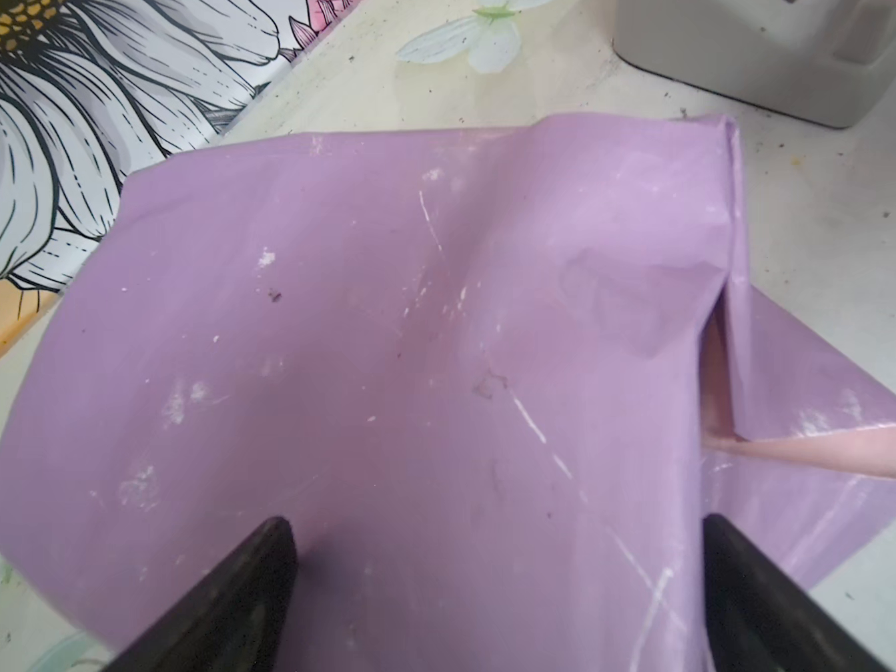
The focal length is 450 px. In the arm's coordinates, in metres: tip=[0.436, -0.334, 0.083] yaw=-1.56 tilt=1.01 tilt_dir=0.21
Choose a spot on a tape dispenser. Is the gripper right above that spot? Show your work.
Tape dispenser: pixel (704, 29)
Going straight down, the gripper lands at: (493, 549)
Gap right in the image ≈ 0.084 m
Gap up in the image ≈ 0.182 m
Image right, in the arm's axes = (cos(yaw), sin(yaw)) = (cos(-1.56), sin(-1.56)) = (0.011, -1.000)
Image up, in the arm's axes = (-sin(yaw), cos(yaw)) = (1.000, 0.011)
Move = gap right * image right + gap up * image up = 0.084 * (0.011, -1.000) + 0.182 * (1.000, 0.011) = (0.183, -0.082) m
New position = tip + move = (0.436, -0.334) + (0.183, -0.082) = (0.619, -0.416) m
Length of the move = sqrt(0.183^2 + (-0.082)^2) = 0.201 m
Lined up (within 0.02 m)? 0.201 >= 0.02, so no
